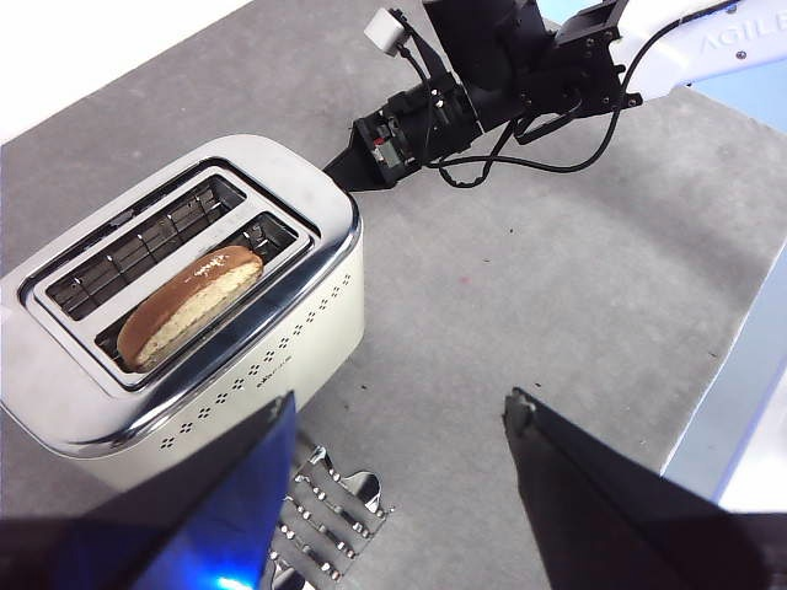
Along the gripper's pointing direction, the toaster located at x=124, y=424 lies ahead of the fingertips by 16.0 centimeters.
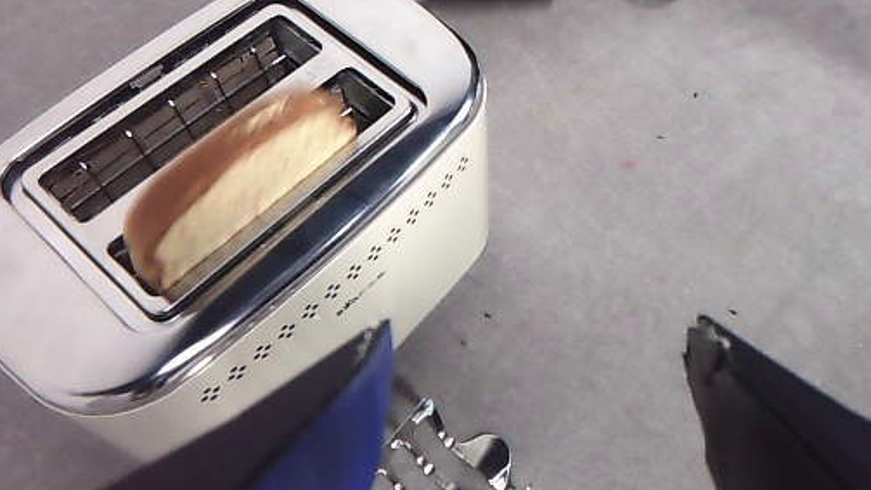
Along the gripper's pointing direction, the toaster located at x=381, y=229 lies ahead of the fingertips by 23.0 centimeters.
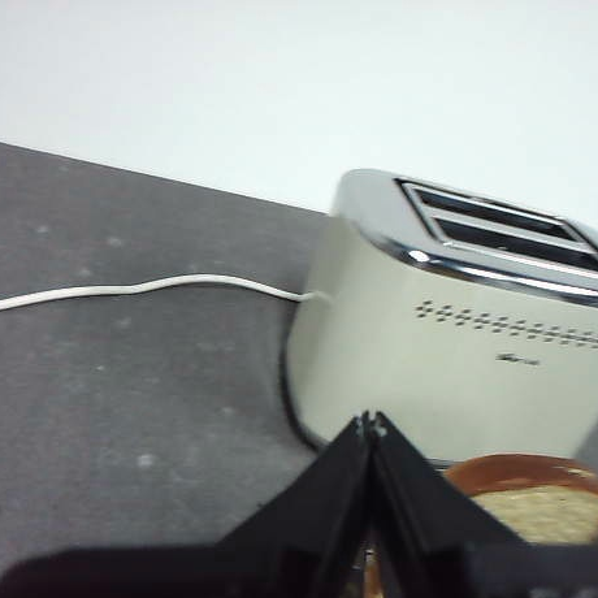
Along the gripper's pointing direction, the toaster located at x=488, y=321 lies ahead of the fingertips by 23.2 centimeters.
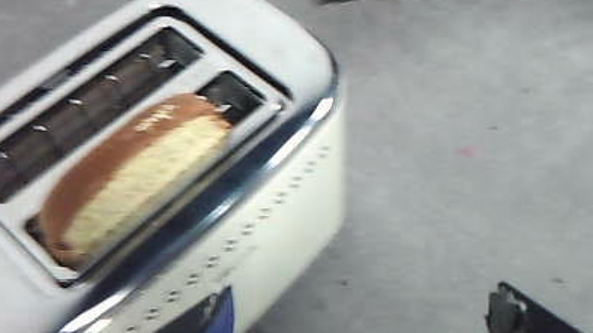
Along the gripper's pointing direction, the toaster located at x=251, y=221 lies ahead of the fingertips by 23.7 centimeters.
